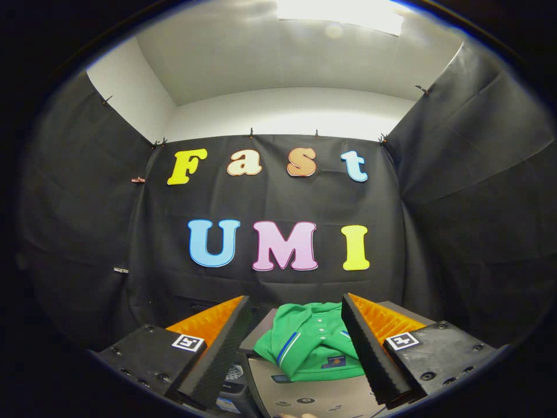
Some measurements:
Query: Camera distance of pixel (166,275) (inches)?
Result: 36.6 in
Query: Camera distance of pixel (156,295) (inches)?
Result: 34.3 in
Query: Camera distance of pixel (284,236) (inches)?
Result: 40.2 in
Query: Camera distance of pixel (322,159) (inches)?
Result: 47.5 in
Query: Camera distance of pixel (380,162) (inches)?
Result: 46.1 in
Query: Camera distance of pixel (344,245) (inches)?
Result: 38.7 in
